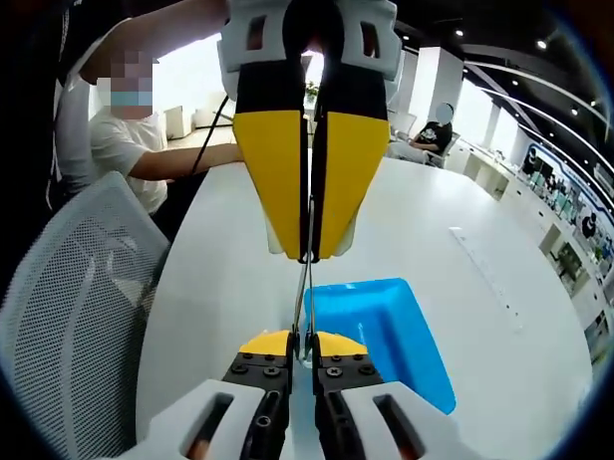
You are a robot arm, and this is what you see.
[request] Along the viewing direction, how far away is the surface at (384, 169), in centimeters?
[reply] About 64.4 cm.
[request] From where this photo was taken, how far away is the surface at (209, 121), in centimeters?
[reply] About 362.3 cm.
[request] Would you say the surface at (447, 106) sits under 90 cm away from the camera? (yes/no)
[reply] No.
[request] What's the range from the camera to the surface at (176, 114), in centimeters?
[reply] About 290.9 cm.
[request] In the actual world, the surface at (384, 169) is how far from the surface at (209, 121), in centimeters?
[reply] About 426.4 cm.
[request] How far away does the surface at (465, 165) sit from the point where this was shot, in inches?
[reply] About 86.9 in.
